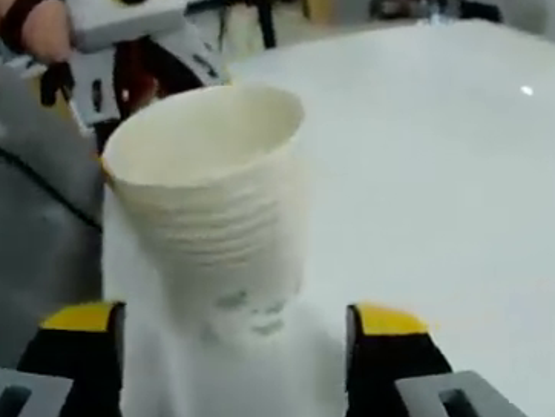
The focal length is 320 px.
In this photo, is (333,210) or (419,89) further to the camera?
(419,89)

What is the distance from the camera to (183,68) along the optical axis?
0.191 metres

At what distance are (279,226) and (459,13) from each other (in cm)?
518.0

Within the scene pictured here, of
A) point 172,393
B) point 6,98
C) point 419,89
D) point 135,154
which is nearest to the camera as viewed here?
point 135,154

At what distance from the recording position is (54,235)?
0.705 ft

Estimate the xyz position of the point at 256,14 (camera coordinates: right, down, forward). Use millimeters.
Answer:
(-40, -490, 722)

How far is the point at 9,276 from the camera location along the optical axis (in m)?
0.155

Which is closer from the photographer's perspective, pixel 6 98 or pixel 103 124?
pixel 103 124

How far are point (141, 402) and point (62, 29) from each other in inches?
9.71

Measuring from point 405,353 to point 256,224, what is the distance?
0.057 meters

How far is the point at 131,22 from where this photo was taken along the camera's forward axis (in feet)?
0.524

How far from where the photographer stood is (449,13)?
3.883 meters

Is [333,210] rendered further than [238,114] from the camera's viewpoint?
Yes

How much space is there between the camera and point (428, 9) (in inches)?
160.91

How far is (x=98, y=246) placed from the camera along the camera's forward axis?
0.255 meters

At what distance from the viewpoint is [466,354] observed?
13.4 cm

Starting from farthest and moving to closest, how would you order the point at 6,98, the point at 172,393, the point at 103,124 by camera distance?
1. the point at 6,98
2. the point at 103,124
3. the point at 172,393

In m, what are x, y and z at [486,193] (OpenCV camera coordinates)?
(0.168, -0.005, 0.222)

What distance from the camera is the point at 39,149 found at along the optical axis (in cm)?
24.1

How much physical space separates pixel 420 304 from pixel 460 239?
60mm

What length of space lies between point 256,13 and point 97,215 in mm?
689

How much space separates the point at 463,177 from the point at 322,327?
175 mm

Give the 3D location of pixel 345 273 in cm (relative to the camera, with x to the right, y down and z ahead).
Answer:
(4.1, 3.9, 18.8)
